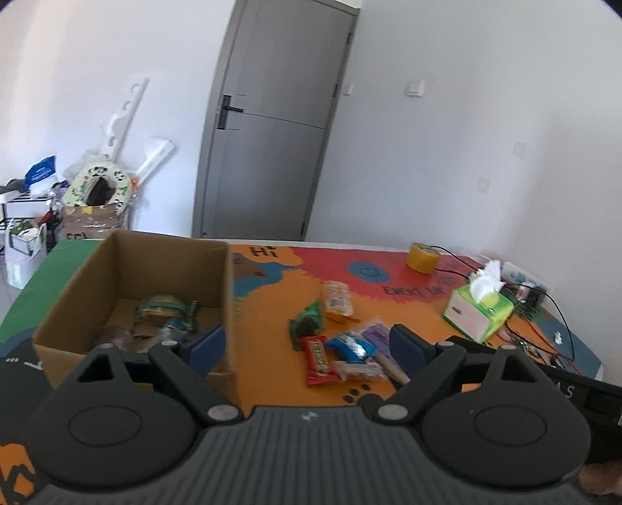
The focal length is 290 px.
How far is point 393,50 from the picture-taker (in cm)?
126.0

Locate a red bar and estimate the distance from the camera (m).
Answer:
(318, 359), 0.309 m

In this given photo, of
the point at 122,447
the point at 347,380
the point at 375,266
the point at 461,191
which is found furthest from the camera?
the point at 461,191

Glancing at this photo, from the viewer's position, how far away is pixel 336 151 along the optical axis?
1.867 metres

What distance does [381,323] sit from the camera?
15.03 inches

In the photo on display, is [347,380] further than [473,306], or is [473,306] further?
[473,306]

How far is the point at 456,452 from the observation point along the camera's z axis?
0.141 feet

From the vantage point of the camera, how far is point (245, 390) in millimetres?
271

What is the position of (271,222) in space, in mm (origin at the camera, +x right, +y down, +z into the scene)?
(-281, -282, 2149)

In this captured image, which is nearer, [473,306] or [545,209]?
[473,306]

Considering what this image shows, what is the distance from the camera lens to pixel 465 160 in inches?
37.35

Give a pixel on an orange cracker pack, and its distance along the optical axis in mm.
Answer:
(338,301), 423 mm

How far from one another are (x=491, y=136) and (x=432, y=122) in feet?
1.080

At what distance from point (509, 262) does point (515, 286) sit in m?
0.154

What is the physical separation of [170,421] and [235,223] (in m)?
2.071

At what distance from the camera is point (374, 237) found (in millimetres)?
1491

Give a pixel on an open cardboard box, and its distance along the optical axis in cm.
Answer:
(128, 272), 31.4 cm

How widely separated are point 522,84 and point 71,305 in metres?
1.245

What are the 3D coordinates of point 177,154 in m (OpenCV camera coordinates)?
(-0.841, -0.675, 1.632)

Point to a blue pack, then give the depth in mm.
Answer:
(350, 346), 331 mm

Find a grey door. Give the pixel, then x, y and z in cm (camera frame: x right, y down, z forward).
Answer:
[280,155], at (-19.6, -72.4, 192.6)

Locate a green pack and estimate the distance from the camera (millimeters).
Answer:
(307, 323), 345 millimeters

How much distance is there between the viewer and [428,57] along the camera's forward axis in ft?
3.420
